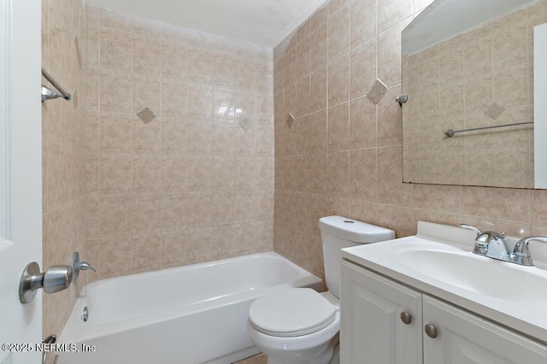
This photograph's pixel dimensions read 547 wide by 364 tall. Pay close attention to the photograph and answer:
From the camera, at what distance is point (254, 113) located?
2.34m

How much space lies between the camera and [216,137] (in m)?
2.19

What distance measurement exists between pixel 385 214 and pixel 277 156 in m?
1.24

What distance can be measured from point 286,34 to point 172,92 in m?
1.08

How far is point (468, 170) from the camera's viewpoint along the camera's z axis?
1.02 m

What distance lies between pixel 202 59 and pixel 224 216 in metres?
1.34

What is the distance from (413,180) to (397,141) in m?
0.22

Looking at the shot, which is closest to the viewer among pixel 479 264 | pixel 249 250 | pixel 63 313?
pixel 479 264

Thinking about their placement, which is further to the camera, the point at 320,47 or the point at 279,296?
the point at 320,47

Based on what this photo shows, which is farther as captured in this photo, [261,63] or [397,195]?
[261,63]

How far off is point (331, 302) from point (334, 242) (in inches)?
13.8

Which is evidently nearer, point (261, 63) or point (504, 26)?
point (504, 26)

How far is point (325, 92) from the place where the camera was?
178 cm

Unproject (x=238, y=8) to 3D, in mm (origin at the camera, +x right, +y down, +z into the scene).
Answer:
(-247, -1234, 1827)

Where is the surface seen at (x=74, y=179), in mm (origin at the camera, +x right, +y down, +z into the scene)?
(-1148, -17, 1480)

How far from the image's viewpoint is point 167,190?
6.66 ft

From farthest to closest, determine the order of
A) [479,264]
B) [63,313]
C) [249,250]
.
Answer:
[249,250], [63,313], [479,264]

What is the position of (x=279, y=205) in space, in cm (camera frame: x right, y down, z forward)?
(5, 22, 239)

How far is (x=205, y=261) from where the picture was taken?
218cm

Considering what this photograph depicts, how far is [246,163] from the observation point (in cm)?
232

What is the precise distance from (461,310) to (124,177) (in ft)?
6.70

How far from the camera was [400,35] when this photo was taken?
4.14 feet

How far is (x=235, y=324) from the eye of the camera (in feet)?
5.09
